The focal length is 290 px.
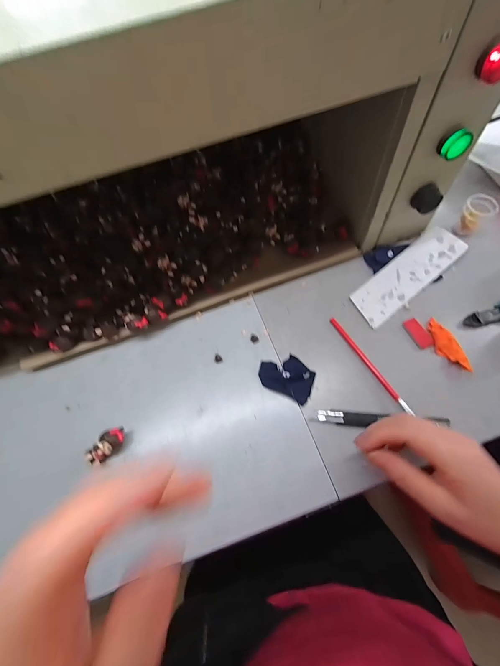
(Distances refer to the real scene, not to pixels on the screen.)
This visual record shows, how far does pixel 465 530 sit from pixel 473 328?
0.237 m

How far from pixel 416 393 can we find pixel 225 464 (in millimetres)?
226

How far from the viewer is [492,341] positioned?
0.349m

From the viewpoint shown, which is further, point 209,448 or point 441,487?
point 209,448

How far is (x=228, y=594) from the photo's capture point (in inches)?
15.73

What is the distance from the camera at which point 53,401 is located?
36.0 centimetres

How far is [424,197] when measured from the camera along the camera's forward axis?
34.7 cm

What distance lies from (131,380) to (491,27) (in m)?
0.470

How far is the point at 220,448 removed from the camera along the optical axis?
320 millimetres

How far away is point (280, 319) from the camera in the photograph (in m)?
0.390

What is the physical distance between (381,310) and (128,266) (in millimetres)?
348

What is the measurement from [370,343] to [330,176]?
0.248m

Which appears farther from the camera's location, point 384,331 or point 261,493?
point 384,331

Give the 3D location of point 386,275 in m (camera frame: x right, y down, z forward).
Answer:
(0.188, -0.079, 0.398)

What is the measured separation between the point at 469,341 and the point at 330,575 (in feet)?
1.198

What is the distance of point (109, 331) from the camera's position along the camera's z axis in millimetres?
364

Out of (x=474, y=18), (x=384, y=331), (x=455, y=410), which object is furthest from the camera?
(x=384, y=331)

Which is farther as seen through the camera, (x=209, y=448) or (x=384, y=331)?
(x=384, y=331)

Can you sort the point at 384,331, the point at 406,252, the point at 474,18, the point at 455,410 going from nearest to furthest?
the point at 474,18 → the point at 455,410 → the point at 384,331 → the point at 406,252

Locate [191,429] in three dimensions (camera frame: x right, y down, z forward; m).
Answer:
(-0.068, 0.111, 0.333)

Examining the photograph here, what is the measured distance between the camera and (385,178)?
1.038ft

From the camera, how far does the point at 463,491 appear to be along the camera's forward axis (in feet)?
0.712

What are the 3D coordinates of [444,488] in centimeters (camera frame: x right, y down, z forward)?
(15.0, 12.0, 22.3)
